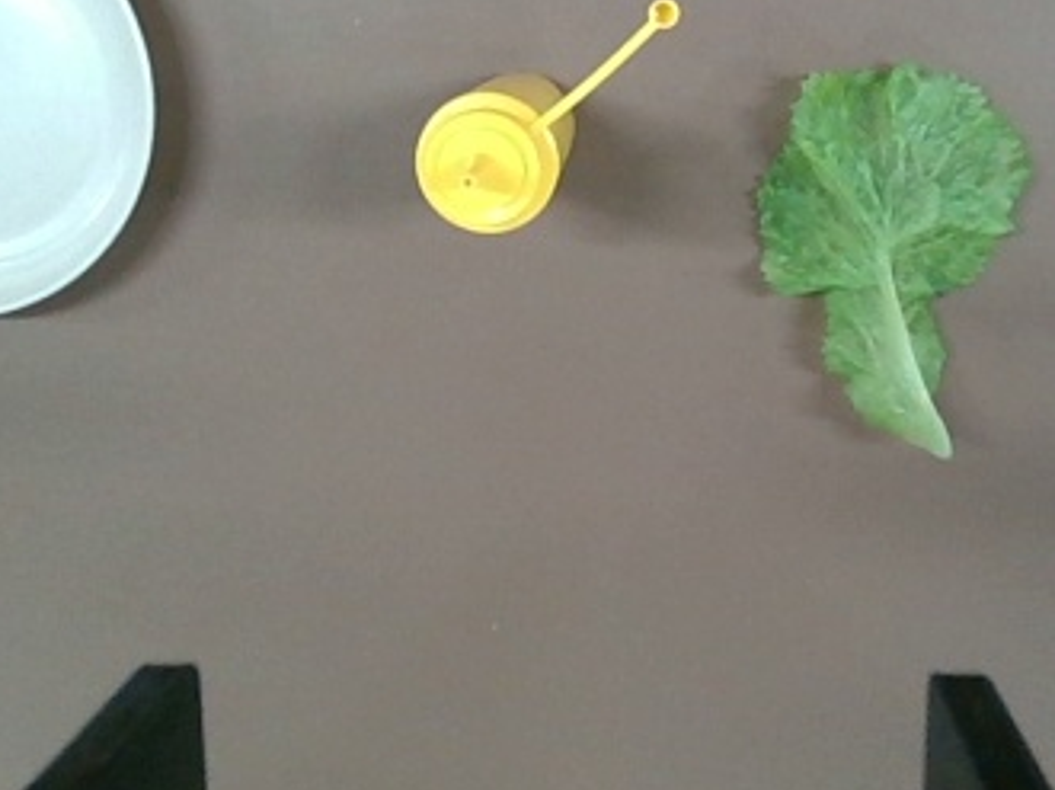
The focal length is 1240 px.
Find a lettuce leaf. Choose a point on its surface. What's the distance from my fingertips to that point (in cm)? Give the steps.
Where the fingertips would meet: pixel (575, 702), depth ≈ 16.4 cm
Lettuce leaf: pixel (887, 199), depth ≈ 53.8 cm
Ahead = object depth − fingertip depth = 53.8 − 16.4 = 37.4 cm
Right of the fingertips ≈ 11.1 cm
Down from the fingertips ≈ -8.2 cm
Distance = √(ahead² + right² + down²) = √(37.4² + 11.1² + (-8.2)²) = 39.9 cm
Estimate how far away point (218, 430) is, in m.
0.579
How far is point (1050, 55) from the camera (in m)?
0.547
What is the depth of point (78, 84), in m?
0.540
